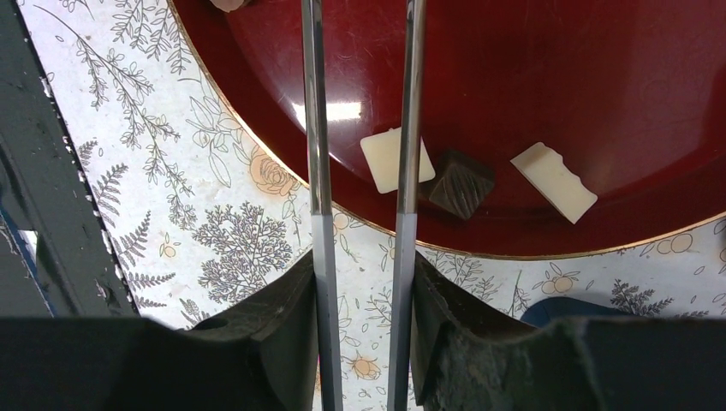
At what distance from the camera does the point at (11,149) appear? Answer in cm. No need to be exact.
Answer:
~21 cm.
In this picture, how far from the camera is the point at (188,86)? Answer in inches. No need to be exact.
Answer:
~7 in.
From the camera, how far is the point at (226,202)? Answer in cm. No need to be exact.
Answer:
~21 cm.
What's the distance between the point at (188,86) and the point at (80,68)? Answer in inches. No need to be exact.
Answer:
~2 in.
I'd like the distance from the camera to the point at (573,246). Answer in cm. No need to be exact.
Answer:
~17 cm.
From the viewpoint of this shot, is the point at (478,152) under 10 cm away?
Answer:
No.
